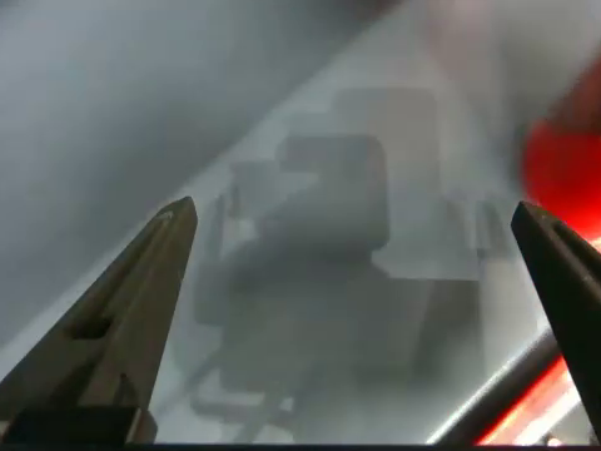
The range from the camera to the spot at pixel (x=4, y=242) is 195 mm.
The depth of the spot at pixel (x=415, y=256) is 157 mm.
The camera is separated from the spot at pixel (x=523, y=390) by 142 mm.
